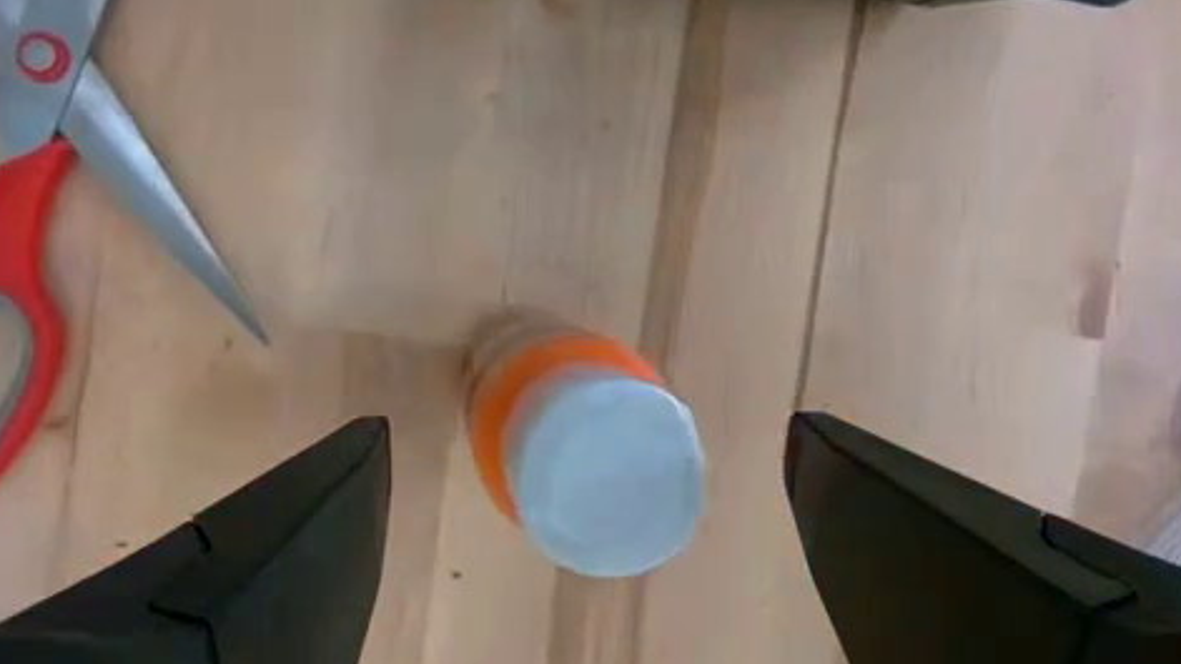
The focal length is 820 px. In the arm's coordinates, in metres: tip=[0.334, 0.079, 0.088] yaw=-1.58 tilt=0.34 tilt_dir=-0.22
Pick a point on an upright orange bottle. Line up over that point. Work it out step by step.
Upright orange bottle: at (580, 449)
Spot straight below the gripper: (607, 461)
Gap right in the picture ≈ -0.004 m
Gap up in the picture ≈ 0.002 m
Picture right, in the arm's axes = (cos(yaw), sin(yaw)) = (cos(-1.58), sin(-1.58)) = (-0.009, -1.000)
Picture up, in the arm's axes = (-sin(yaw), cos(yaw)) = (1.000, -0.009)
Move = gap right × picture right + gap up × picture up = -0.004 × (-0.009, -1.000) + 0.002 × (1.000, -0.009) = (0.002, 0.004) m
Target = tip + move = (0.334, 0.079) + (0.002, 0.004) = (0.336, 0.083) m
Distance to move = √(0.002² + 0.004²) = 0.004 m
Lined up before moving (within 0.02 m)? 0.004 < 0.02, so yes
